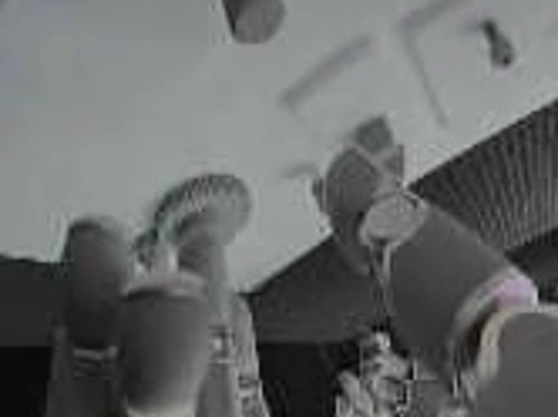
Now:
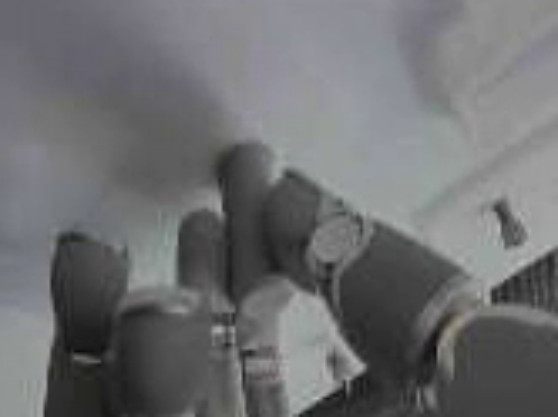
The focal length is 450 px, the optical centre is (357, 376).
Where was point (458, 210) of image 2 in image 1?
[449, 21]
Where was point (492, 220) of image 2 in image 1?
[483, 38]
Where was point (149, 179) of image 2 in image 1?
out of view
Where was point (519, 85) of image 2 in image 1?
out of view
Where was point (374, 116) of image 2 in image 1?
out of view
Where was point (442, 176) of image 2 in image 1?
out of view
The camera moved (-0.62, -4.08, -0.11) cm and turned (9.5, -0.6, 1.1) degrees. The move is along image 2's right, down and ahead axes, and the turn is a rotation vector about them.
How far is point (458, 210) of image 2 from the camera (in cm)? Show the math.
In image 1: (449, 21)
Lens distortion: too large to triangulate
Estimated depth ~ 21.9 cm
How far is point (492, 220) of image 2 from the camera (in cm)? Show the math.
In image 1: (483, 38)
Lens distortion: too large to triangulate
Estimated depth ~ 24.5 cm
